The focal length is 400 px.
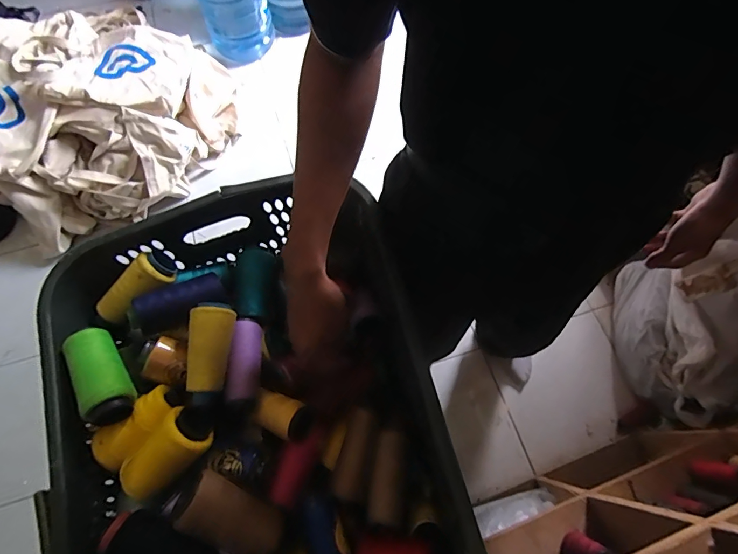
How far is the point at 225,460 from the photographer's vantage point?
1.483ft

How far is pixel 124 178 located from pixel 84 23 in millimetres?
633

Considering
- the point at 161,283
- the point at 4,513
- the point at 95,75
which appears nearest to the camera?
the point at 161,283

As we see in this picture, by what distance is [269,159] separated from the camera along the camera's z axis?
1.601 meters

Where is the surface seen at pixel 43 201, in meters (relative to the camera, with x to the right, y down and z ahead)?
(-0.978, -0.227, 1.208)

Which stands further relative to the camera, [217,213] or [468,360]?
[468,360]

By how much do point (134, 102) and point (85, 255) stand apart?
0.954m

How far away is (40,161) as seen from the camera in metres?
1.174

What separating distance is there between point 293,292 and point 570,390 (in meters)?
1.100

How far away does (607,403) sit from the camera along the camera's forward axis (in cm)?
119.3

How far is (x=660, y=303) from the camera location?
1.074 m

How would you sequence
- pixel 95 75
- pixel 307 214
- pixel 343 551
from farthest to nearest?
pixel 95 75 → pixel 343 551 → pixel 307 214

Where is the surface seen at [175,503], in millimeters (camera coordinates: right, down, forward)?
(-205, 239, 426)

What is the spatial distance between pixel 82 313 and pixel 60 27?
1409mm

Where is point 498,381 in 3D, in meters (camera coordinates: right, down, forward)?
(0.388, 0.315, 1.209)

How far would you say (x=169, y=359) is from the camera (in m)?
0.494

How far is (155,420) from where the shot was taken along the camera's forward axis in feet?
1.484

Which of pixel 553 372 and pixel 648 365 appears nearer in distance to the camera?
pixel 648 365

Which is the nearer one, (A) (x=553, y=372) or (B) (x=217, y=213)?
(B) (x=217, y=213)

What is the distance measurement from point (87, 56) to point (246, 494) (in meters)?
1.532

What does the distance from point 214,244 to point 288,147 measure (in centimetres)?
115.5

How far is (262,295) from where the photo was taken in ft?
1.863

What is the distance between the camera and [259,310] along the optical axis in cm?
56.1
